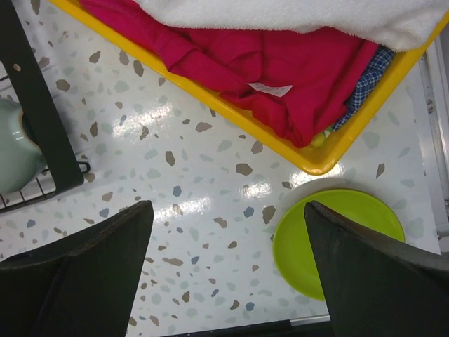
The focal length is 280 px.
<question>Swinging the camera to the right, is the pink cloth at pixel x=323, y=62 lost from view earlier or later than the middle of the current shot?</question>
<answer>later</answer>
<question>If the camera panned right, would the lime green round plate at pixel x=292, y=248's distance from the centre of the view grow?</question>
<answer>no</answer>
